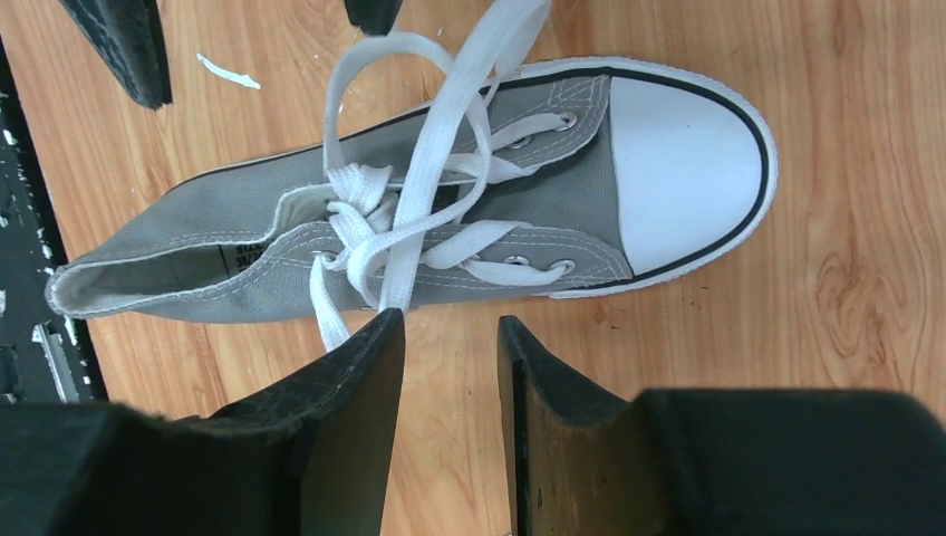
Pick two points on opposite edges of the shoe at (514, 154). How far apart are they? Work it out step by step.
Physical size ≈ 23.1 cm
Opposite edges: (117, 233), (752, 108)
Apparent size = √((752 − 117)² + (233 − 108)²) = 647 px
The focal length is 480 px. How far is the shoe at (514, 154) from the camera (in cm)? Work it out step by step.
Distance from the camera = focal length × physical size / apparent size = 480 × 23.1 / 647 = 17.1 cm
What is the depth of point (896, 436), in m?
0.032
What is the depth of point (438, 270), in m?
0.163
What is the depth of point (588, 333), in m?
0.217
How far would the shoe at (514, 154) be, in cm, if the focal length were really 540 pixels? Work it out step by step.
Distance from the camera = focal length × physical size / apparent size = 540 × 23.1 / 647 = 19.3 cm
